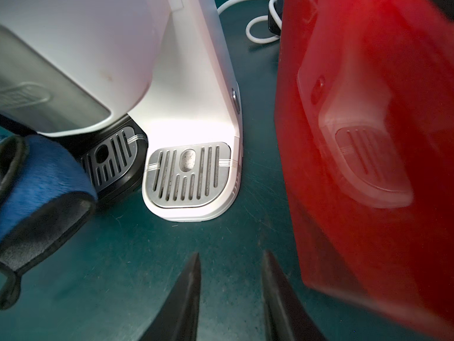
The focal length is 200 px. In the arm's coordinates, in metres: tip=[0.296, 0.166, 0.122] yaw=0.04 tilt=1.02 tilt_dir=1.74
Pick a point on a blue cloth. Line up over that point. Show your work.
Blue cloth: at (53, 176)
Where the gripper would land: (251, 281)
Gap right in the image ≈ -0.137 m
Gap up in the image ≈ 0.063 m
Image right, in the arm's axes = (cos(yaw), sin(yaw)) = (cos(0.04), sin(0.04)) = (0.999, 0.040)
Image up, in the arm's axes = (-sin(yaw), cos(yaw)) = (-0.040, 0.999)
Move = gap right × image right + gap up × image up = -0.137 × (0.999, 0.040) + 0.063 × (-0.040, 0.999) = (-0.139, 0.057) m
New position = tip + move = (0.296, 0.166) + (-0.139, 0.057) = (0.157, 0.223) m
Distance to move = √((-0.139)² + 0.057²) = 0.150 m
Lined up already (within 0.02 m)? 0.150 ≥ 0.02, so no
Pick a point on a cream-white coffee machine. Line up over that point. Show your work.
Cream-white coffee machine: at (106, 68)
Where the gripper would land: (251, 281)
Gap right in the image ≈ -0.037 m
Gap up in the image ≈ 0.068 m
Image right, in the arm's axes = (cos(yaw), sin(yaw)) = (cos(0.04), sin(0.04)) = (0.999, 0.040)
Image up, in the arm's axes = (-sin(yaw), cos(yaw)) = (-0.040, 0.999)
Move = gap right × image right + gap up × image up = -0.037 × (0.999, 0.040) + 0.068 × (-0.040, 0.999) = (-0.040, 0.066) m
New position = tip + move = (0.296, 0.166) + (-0.040, 0.066) = (0.256, 0.232) m
Distance to move = √((-0.040)² + 0.066²) = 0.077 m
Lined up already (within 0.02 m)? 0.077 ≥ 0.02, so no
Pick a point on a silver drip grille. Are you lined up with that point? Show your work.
Silver drip grille: at (186, 174)
Where the gripper would land: (251, 281)
Gap right in the image ≈ -0.065 m
Gap up in the image ≈ 0.099 m
Image right, in the arm's axes = (cos(yaw), sin(yaw)) = (cos(0.04), sin(0.04)) = (0.999, 0.040)
Image up, in the arm's axes = (-sin(yaw), cos(yaw)) = (-0.040, 0.999)
Move = gap right × image right + gap up × image up = -0.065 × (0.999, 0.040) + 0.099 × (-0.040, 0.999) = (-0.069, 0.096) m
New position = tip + move = (0.296, 0.166) + (-0.069, 0.096) = (0.227, 0.262) m
Distance to move = √((-0.069)² + 0.096²) = 0.118 m
Lined up (within 0.02 m)? 0.118 ≥ 0.02, so no
